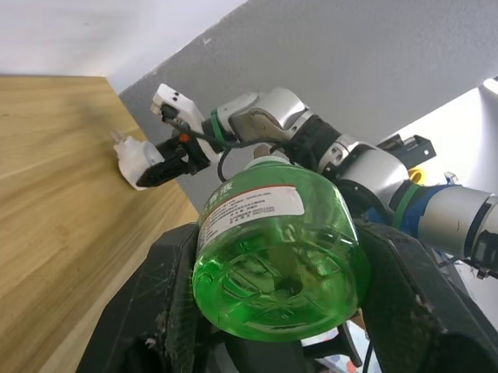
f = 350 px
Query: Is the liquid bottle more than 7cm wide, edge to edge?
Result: No
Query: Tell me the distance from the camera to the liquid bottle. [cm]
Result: 7.7
